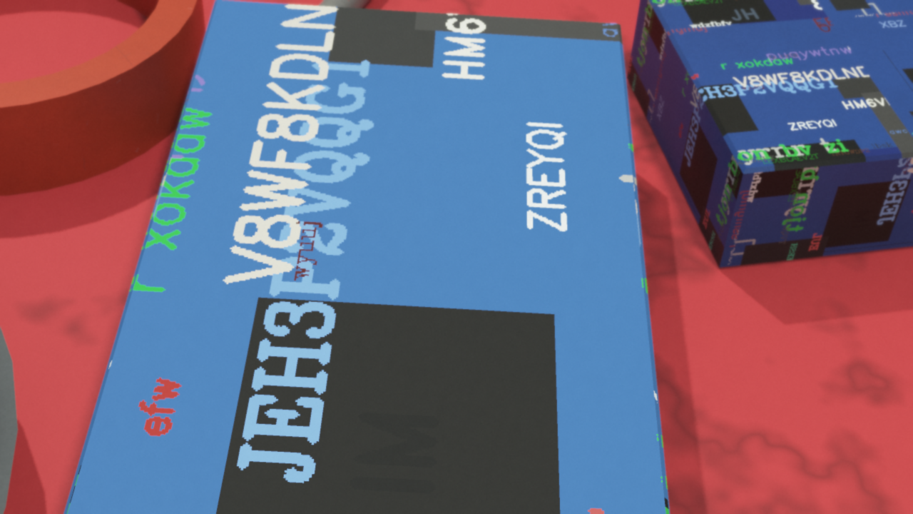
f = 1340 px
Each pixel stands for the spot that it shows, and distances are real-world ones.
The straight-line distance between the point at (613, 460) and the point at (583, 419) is 0.009 m.
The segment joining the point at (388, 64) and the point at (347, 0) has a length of 0.072 m.
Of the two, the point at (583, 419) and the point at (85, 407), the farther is the point at (85, 407).
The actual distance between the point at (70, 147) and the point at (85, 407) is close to 0.067 m.
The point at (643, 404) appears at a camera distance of 0.216 m.
